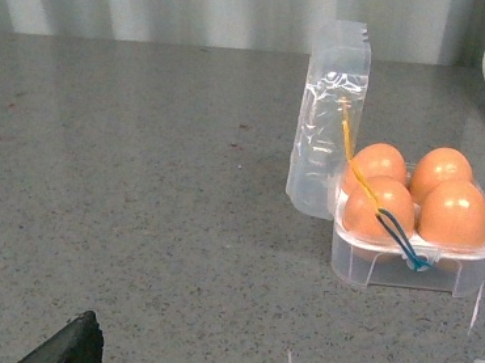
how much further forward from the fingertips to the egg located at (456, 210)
Approximately 18.3 cm
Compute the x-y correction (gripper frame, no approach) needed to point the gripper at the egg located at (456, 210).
Right by 9.9 cm; down by 7.3 cm
